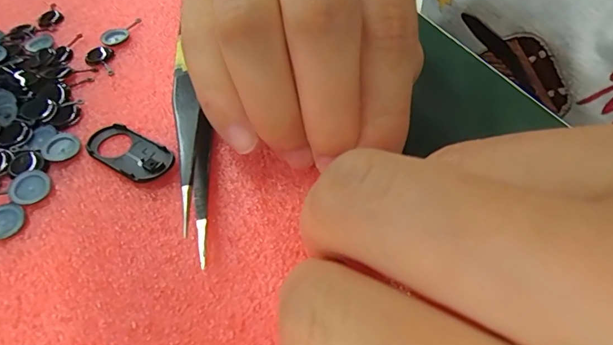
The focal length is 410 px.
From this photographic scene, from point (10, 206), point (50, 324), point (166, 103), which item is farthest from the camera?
point (166, 103)

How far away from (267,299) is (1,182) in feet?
0.30

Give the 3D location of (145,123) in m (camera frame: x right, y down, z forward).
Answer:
(-0.052, -0.016, 0.135)

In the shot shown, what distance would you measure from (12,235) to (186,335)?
5.9 centimetres

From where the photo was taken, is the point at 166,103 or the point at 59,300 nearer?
the point at 59,300

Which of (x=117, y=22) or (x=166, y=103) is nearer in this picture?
(x=166, y=103)

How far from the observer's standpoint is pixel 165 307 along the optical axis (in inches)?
3.74

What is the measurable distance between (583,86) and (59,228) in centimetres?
21.6

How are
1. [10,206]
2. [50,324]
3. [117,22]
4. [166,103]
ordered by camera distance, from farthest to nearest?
[117,22] → [166,103] → [10,206] → [50,324]

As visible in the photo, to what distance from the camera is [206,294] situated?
9.6cm

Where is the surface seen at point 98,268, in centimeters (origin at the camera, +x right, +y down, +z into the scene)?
(-5.2, 2.4, 10.3)

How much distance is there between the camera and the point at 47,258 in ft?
0.35

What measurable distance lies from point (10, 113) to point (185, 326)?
0.327 feet

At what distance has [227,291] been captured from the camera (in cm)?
9.6

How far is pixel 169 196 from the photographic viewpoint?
11.5cm

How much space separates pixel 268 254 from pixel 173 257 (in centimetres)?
2.4

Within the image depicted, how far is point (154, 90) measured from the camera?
0.474 ft

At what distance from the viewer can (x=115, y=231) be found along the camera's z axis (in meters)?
0.11

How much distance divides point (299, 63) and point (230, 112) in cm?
2.4

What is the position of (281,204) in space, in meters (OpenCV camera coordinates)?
(-0.007, 0.009, 0.111)

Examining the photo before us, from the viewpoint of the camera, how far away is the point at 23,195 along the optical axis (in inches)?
4.61

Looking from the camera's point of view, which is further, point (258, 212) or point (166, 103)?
point (166, 103)

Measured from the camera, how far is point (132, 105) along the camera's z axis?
141 millimetres
